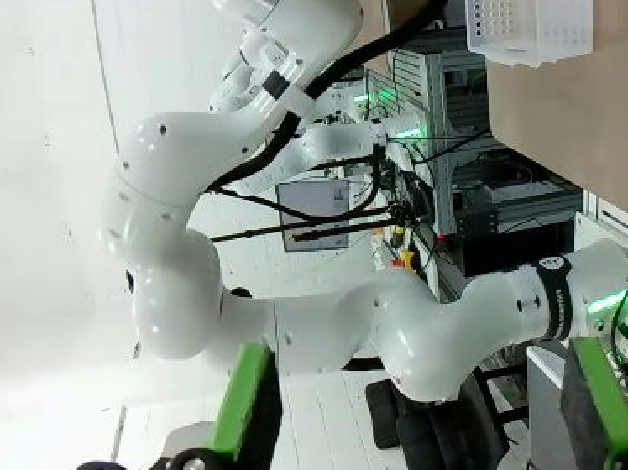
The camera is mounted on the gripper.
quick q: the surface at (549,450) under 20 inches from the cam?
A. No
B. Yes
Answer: A
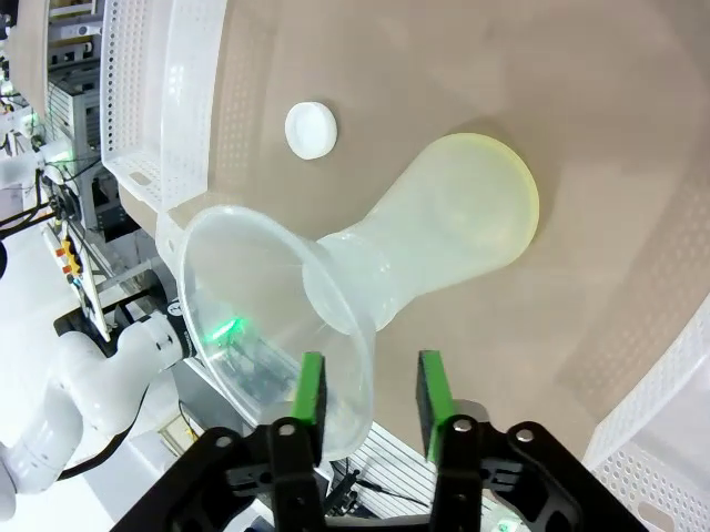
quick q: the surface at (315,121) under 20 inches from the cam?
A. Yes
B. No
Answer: A
